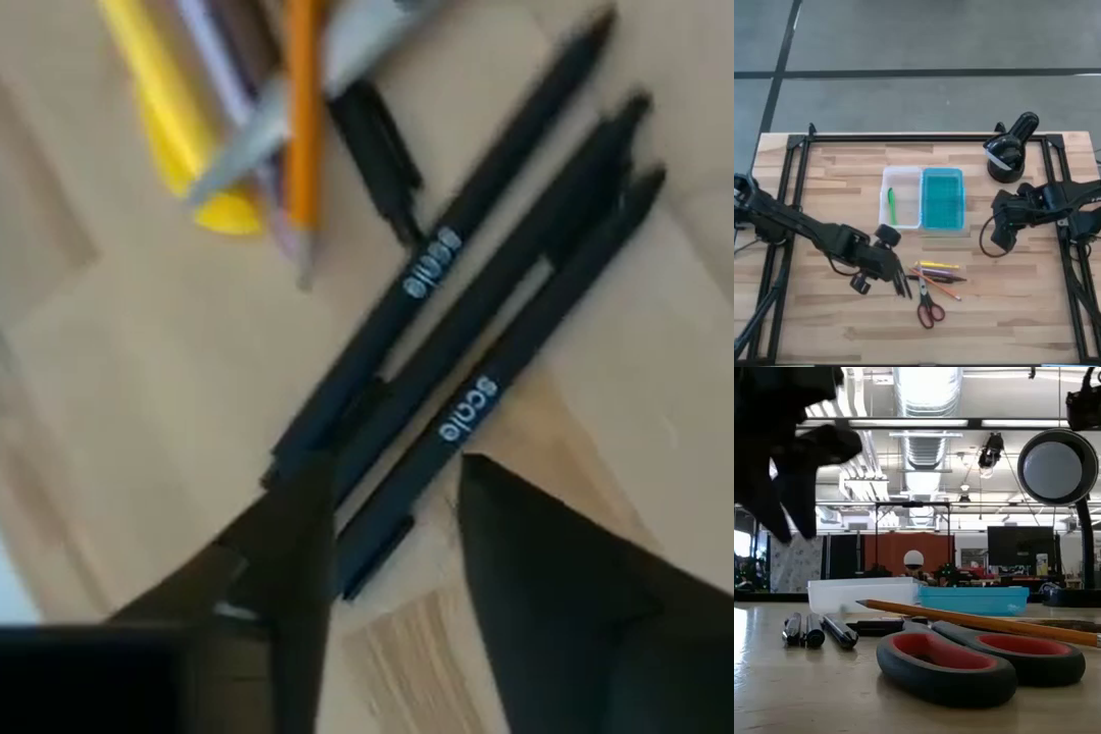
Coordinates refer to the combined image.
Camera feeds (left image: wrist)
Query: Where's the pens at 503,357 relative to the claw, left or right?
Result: Pretty sure it's right.
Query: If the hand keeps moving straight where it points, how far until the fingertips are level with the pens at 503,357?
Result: Estimated 50 mm.
